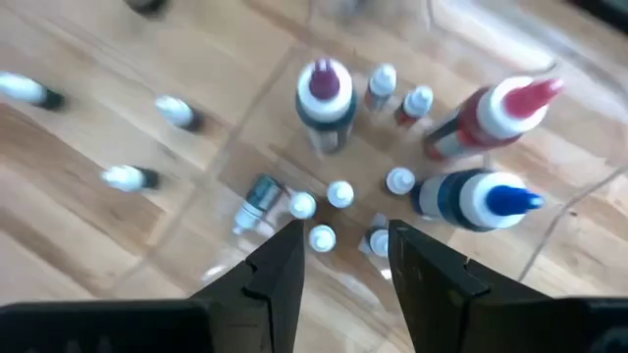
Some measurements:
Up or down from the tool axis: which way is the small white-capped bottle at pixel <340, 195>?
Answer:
down
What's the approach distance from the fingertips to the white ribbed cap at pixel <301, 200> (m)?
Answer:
~0.094 m
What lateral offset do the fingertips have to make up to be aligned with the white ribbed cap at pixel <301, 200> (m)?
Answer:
0.022 m to the left
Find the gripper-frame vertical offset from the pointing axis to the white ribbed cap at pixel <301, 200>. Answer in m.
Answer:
0.032 m down
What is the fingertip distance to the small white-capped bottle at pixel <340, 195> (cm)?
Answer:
~9.8 cm
